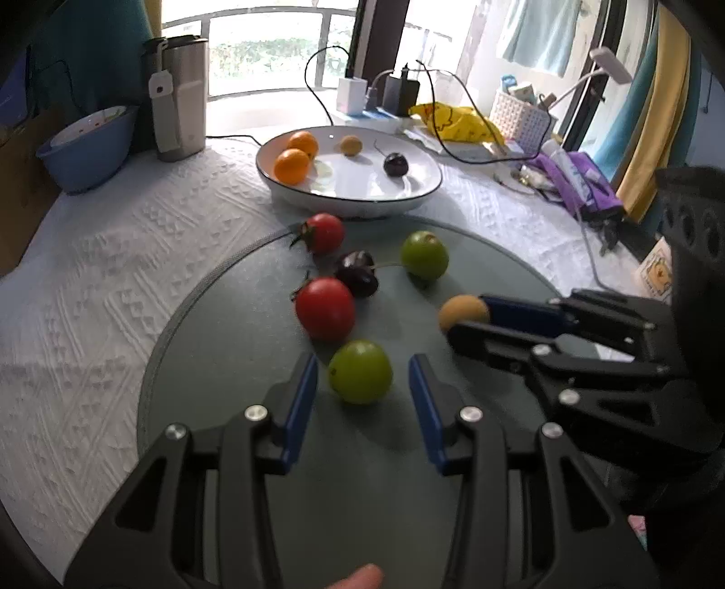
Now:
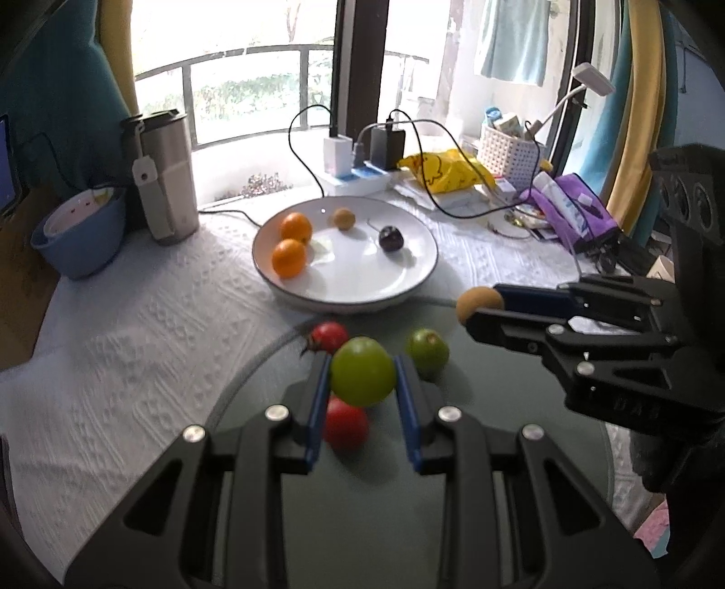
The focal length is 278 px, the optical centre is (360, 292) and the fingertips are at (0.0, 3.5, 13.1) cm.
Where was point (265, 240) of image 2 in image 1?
[271, 150]
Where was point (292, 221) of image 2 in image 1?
[299, 137]
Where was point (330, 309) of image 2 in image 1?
[328, 208]
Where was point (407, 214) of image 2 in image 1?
[414, 146]
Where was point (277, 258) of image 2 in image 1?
[280, 162]
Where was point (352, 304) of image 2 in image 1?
[352, 200]
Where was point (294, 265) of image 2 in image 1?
[297, 172]
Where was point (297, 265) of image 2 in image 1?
[300, 173]
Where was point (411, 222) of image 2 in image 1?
[418, 153]
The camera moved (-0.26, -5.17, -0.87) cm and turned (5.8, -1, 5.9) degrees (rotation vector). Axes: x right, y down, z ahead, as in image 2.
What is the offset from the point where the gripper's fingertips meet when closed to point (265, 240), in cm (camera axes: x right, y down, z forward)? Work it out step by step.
Match in image 1: (271, 150)
Lens distortion: too large to triangulate
Depth by eye ≈ 26.0 cm
Right of the camera ≈ -9.3 cm
Down from the camera ≈ -5.2 cm
Offset = (right, down, depth) − fingertips = (-9.3, -5.2, 26.0) − (0.0, 3.5, 13.1) = (-9.3, -8.7, 12.9) cm
Between the fingers? no
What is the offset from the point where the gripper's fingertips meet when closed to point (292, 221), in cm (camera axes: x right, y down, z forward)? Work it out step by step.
Match in image 1: (299, 137)
Lens distortion: too large to triangulate
Depth by eye ≈ 26.8 cm
Right of the camera ≈ -6.9 cm
Down from the camera ≈ -7.2 cm
Offset = (right, down, depth) − fingertips = (-6.9, -7.2, 26.8) − (0.0, 3.5, 13.1) = (-6.9, -10.7, 13.7) cm
Between the fingers? no
